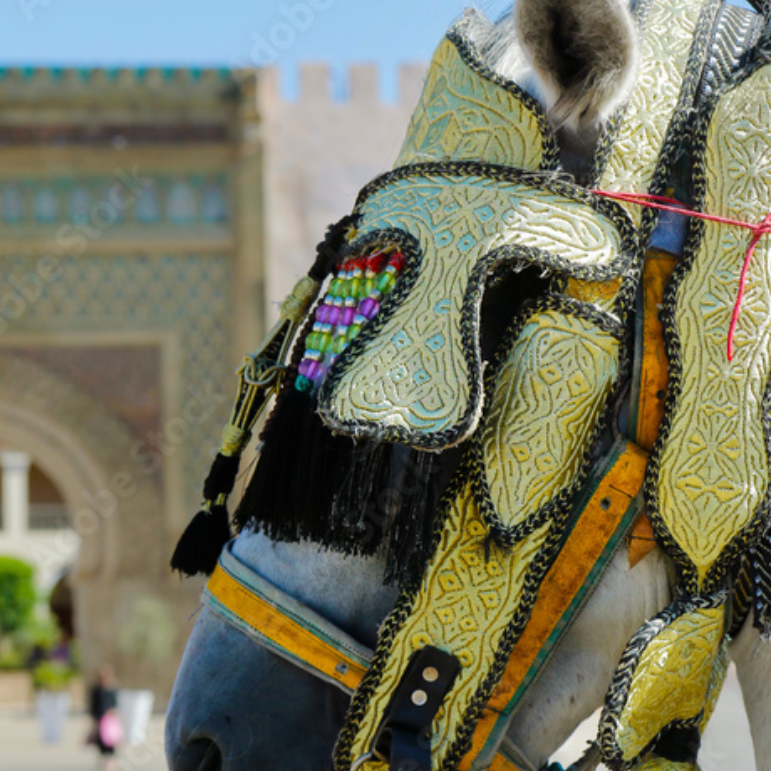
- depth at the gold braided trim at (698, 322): 4.7 ft.
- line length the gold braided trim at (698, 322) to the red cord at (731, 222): 0.2 ft.
